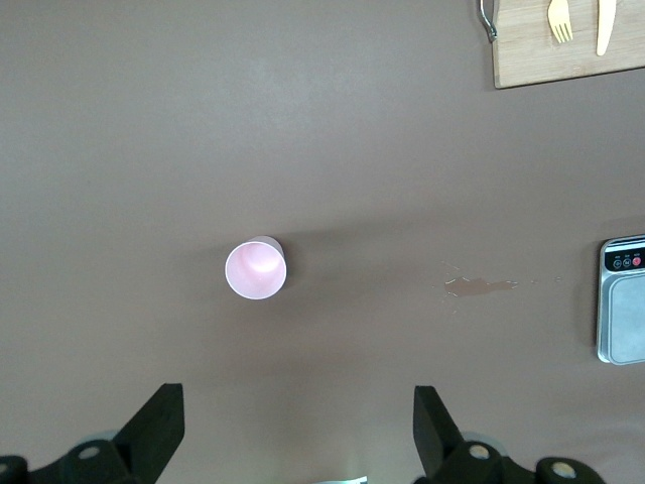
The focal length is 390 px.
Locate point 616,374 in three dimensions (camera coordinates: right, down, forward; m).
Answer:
(0.484, 0.213, 0.644)

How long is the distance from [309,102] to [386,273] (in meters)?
0.267

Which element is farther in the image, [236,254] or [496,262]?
[496,262]

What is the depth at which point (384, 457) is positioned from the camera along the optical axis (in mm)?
670

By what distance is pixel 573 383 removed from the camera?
0.646m

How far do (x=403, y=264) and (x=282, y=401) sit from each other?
29.7cm

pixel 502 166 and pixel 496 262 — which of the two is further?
pixel 496 262

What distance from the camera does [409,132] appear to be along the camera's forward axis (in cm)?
53.4

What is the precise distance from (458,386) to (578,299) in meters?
0.234

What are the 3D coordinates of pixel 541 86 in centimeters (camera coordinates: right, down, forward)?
(29.3, -21.7, 52.5)

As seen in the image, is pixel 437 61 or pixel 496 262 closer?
pixel 437 61

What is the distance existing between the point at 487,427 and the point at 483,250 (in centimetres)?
31.5

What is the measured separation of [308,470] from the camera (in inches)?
26.41

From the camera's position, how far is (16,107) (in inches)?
19.97

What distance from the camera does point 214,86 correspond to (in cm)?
51.0

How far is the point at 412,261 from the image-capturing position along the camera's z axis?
1.910ft

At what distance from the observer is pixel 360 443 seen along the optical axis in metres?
0.660

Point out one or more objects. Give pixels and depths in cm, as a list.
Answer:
- cup [256,271]: 55.7 cm
